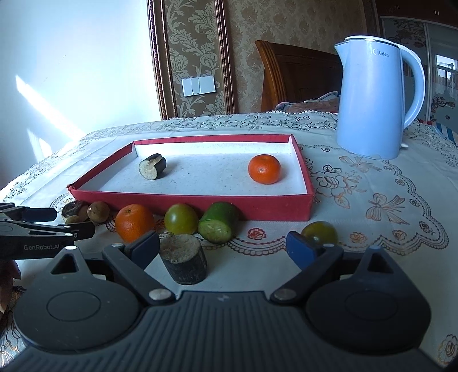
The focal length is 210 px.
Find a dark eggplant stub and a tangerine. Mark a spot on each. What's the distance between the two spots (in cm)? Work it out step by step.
Dark eggplant stub: at (184, 262), depth: about 14.5 cm
Tangerine: at (263, 169), depth: about 26.3 cm
Gap across the image: about 10.8 cm
Depth gap = 26.3 - 14.5 = 11.8 cm
Straight-line distance = sqrt(gap across the image^2 + depth gap^2) = sqrt(10.8^2 + 11.8^2) = 16.0 cm
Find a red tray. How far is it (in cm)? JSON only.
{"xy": [190, 198], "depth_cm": 21.2}
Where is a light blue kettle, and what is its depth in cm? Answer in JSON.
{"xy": [375, 100], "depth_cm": 28.5}
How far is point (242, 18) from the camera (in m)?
0.987
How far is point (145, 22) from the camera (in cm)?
74.0
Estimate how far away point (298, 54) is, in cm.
119.4
